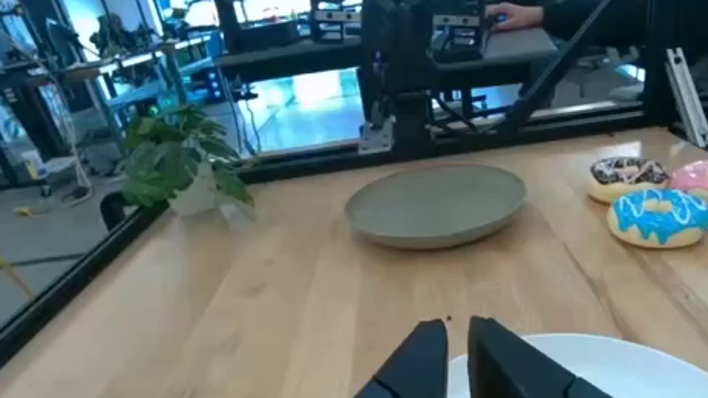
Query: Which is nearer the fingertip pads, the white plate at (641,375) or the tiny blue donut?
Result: the white plate
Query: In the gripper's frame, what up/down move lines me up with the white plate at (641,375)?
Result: 11.1 cm down
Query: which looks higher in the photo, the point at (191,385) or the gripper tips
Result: the gripper tips
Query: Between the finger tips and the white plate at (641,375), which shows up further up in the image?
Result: the finger tips
